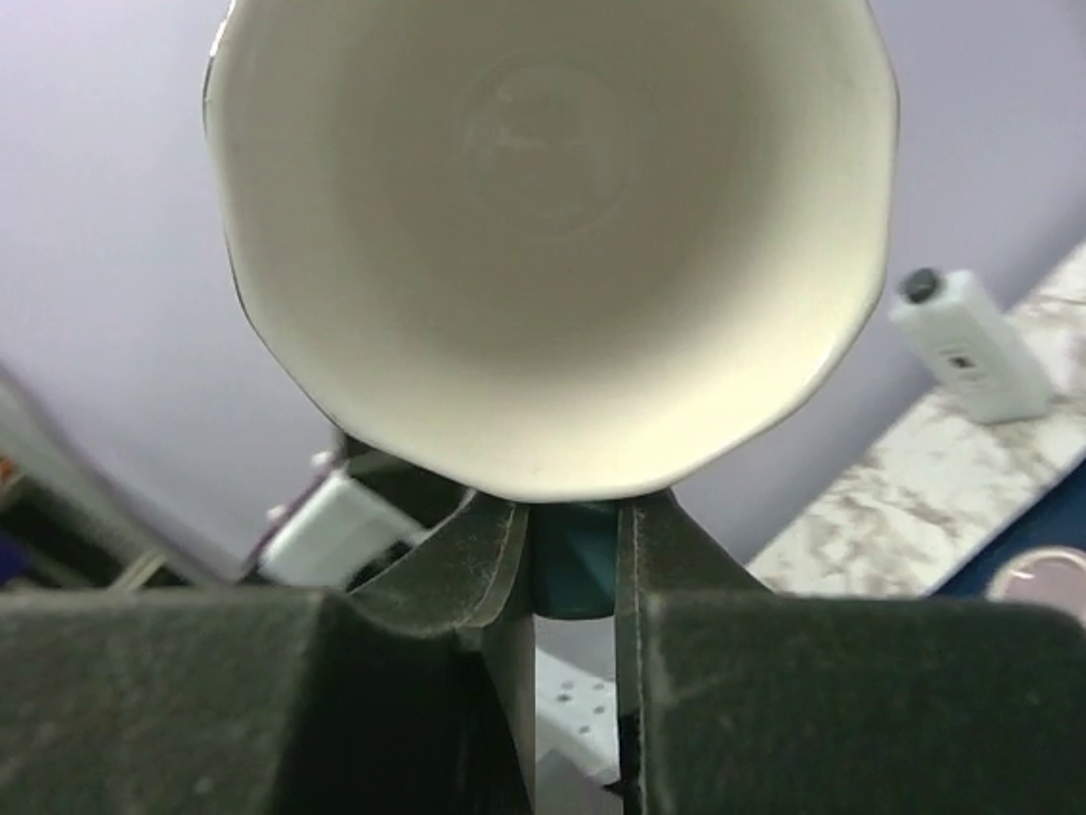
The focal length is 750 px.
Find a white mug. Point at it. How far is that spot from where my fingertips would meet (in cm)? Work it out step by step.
Where the fingertips would meet: at (586, 459), depth ≈ 14.9 cm
White mug: at (555, 150), depth ≈ 11.8 cm
Forward = object depth − fingertip depth = 11.8 − 14.9 = -3.1 cm
Right of the fingertips ≈ -0.4 cm
Down from the fingertips ≈ -5.3 cm
Total distance = √(forward² + right² + down²) = √((-3.1)² + (-0.4)² + (-5.3)²) = 6.2 cm
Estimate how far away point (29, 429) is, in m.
0.697
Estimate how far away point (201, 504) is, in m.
0.766
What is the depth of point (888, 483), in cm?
79.7
